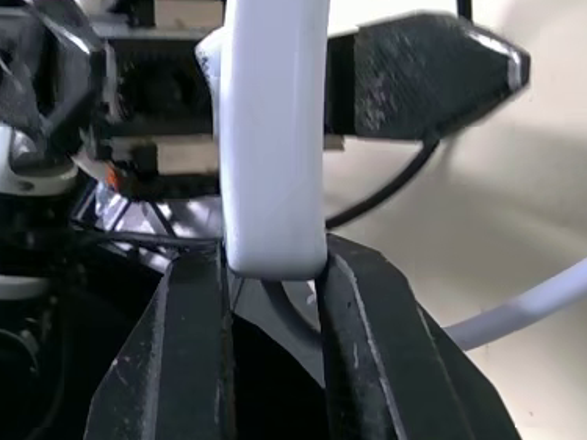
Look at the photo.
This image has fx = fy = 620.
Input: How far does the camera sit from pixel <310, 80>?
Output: 3.2 inches
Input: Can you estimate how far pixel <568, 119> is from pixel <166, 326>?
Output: 6.9 inches
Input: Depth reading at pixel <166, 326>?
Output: 2.7 inches
